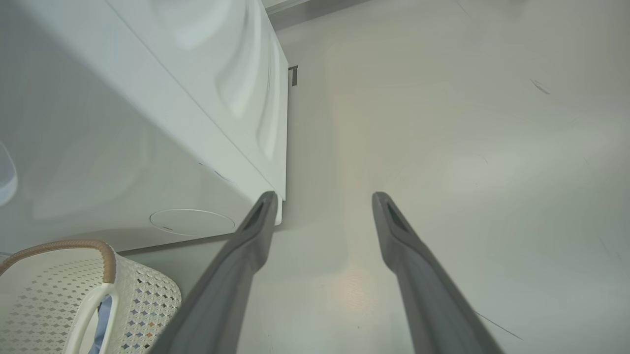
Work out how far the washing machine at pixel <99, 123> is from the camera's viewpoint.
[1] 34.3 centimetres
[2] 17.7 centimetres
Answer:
[2] 17.7 centimetres
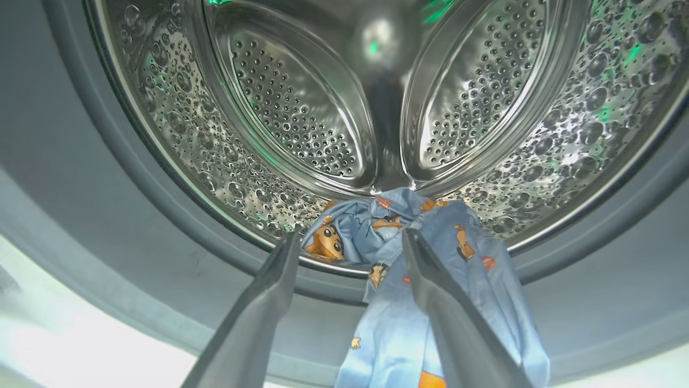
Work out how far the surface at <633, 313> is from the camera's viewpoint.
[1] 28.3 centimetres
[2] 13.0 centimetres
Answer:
[2] 13.0 centimetres
